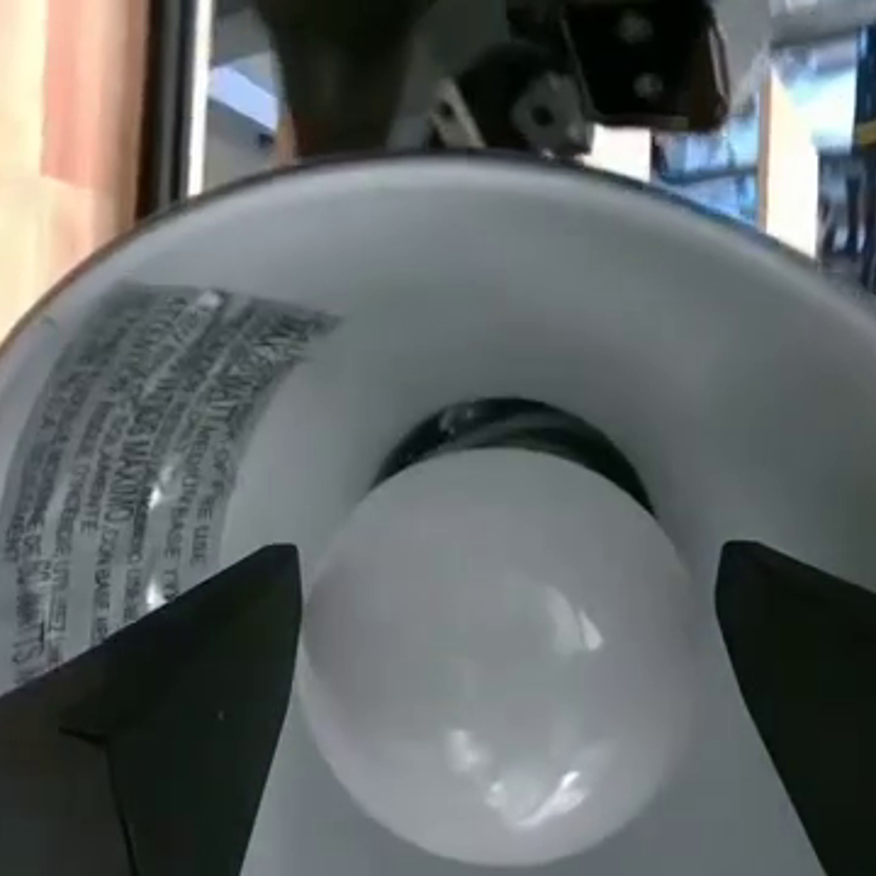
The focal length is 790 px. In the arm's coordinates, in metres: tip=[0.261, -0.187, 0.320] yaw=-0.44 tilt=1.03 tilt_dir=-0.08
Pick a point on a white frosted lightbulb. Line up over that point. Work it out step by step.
White frosted lightbulb: pixel (500, 633)
Spot straight below the gripper: (518, 573)
Gap right in the image ~ -0.008 m
Gap up in the image ~ -0.006 m
Image right, in the arm's axes = (cos(yaw), sin(yaw)) = (cos(-0.44), sin(-0.44)) = (0.905, -0.426)
Image up, in the arm's axes = (-sin(yaw), cos(yaw)) = (0.426, 0.905)
Move = gap right * image right + gap up * image up = -0.008 * (0.905, -0.426) + (-0.006) * (0.426, 0.905) = (-0.010, -0.002) m
Goal = tip + move = (0.261, -0.187) + (-0.010, -0.002) = (0.251, -0.189) m
Length of the move = sqrt((-0.010)**2 + (-0.002)**2) = 0.010 m
Lined up to begin with (within 0.02 m)? 0.010 < 0.02, so yes
